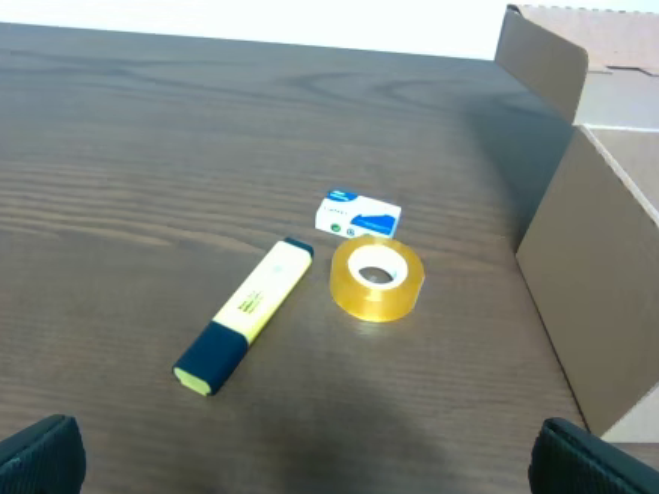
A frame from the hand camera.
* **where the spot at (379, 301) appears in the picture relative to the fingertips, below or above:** above
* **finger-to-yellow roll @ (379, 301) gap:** 0.19 metres
